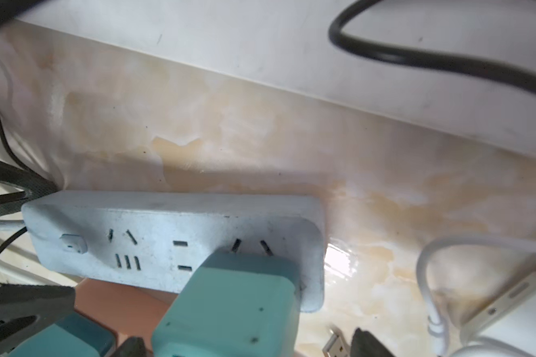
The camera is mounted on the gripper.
What left/right and up/down correction puts the strip at (162, 223) dead ahead of the jaws? In centimetres, please. Reply in plain English.
Approximately 4.2cm to the left and 2.0cm up.
What left/right and up/down correction puts the teal charger at (224, 319) dead ahead of the jaws? In centimetres, please. Reply in plain English.
Approximately 0.8cm to the left and 1.8cm up.
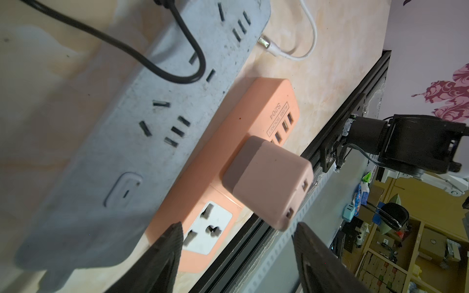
What left/right and up/down correction puts the pink adapter at (269, 182) dead ahead of the jaws? In centimetres, please. Reply in plain English.
Approximately 1.9cm to the right and 2.5cm up.
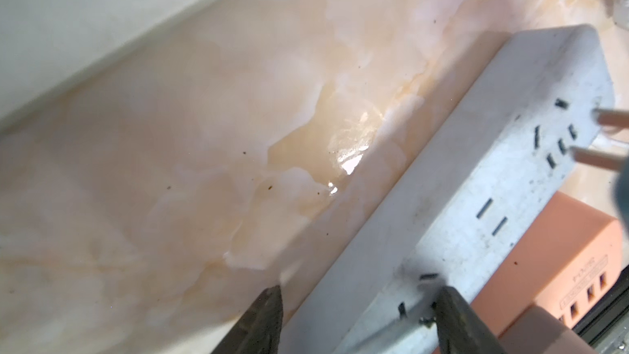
What left/right and up/down correction puts the white power strip at (468, 191) dead ahead of the jaws? In centimetres, please. Reply in plain English.
Approximately 3.3cm to the right and 4.2cm up.
